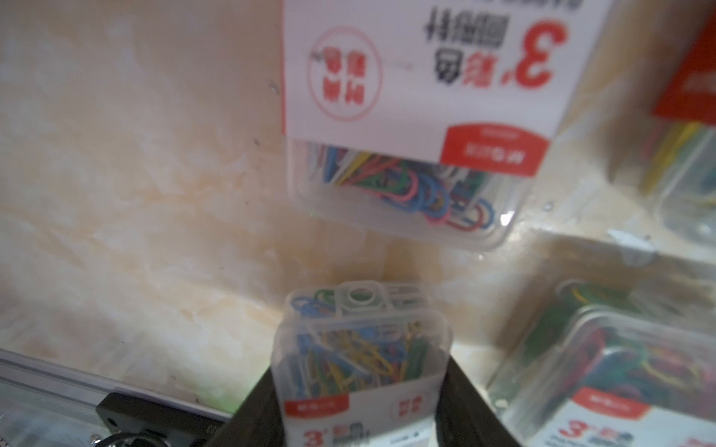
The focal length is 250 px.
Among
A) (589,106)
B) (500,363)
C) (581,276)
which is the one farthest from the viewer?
(500,363)

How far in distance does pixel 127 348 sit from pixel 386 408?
16.8cm

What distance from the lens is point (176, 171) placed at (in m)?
0.090

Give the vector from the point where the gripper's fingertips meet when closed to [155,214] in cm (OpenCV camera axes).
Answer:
(-8.3, -5.3, 0.5)

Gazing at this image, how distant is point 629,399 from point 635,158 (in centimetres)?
6.1

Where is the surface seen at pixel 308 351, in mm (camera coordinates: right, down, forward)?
(-14, 33, 68)

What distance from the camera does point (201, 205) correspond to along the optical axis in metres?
0.095

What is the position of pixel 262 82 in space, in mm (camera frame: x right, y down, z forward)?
(-29, -37, 72)

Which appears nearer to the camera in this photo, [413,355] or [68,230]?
[413,355]

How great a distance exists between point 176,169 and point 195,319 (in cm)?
7.6

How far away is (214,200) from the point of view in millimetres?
93

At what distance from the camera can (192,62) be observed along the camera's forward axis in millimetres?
73

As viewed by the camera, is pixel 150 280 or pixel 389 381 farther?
pixel 150 280

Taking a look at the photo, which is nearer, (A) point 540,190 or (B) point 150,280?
(A) point 540,190

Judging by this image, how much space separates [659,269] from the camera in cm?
7.7

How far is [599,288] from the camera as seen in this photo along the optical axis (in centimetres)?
8.2

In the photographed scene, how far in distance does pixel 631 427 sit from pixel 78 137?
199mm

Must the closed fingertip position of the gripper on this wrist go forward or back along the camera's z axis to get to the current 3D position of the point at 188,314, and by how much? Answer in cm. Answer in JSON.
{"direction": "forward", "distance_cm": 3.0}

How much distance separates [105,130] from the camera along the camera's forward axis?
8.8 centimetres

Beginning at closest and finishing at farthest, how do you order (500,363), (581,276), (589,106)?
1. (589,106)
2. (581,276)
3. (500,363)

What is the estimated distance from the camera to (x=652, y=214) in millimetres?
70

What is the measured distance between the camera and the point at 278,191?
0.286 feet

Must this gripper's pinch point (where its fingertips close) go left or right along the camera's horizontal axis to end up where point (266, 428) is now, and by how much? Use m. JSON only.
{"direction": "left", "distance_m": 0.026}

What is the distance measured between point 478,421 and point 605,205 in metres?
0.065

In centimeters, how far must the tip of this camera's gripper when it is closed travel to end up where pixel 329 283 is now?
3.1

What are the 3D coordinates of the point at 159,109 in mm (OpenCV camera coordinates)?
(-65, -34, 81)

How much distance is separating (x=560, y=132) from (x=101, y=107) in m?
0.141
